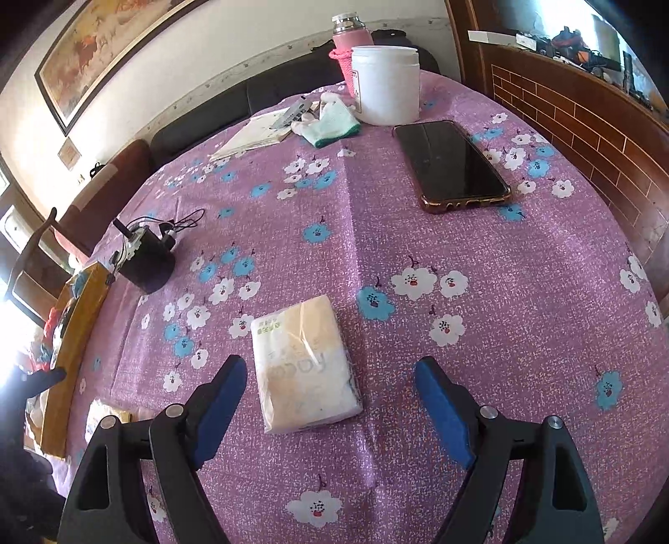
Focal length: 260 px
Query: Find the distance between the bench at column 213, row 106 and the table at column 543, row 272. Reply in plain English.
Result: 173.5 centimetres
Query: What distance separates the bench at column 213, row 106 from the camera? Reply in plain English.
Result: Approximately 115.4 centimetres.
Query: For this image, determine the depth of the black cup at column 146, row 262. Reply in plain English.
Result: About 21.5 centimetres from the camera.
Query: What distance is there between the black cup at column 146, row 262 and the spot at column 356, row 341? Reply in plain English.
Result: Roughly 22.5 centimetres.
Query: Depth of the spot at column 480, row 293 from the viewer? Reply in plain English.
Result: Roughly 13.0 centimetres.
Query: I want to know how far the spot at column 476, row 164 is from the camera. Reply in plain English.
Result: It's about 18.0 centimetres away.
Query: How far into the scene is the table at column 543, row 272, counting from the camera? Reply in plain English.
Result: Somewhere near 11.9 centimetres.
